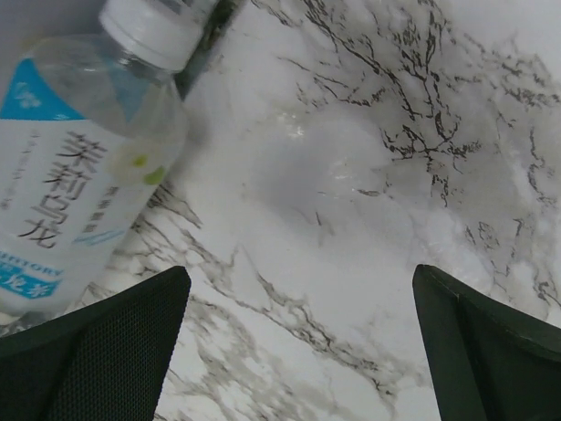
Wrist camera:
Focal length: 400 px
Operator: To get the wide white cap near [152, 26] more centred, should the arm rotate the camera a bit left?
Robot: Yes.
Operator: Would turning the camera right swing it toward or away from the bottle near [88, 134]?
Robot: Away from.
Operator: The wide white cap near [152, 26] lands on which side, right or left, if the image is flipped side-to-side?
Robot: Right.
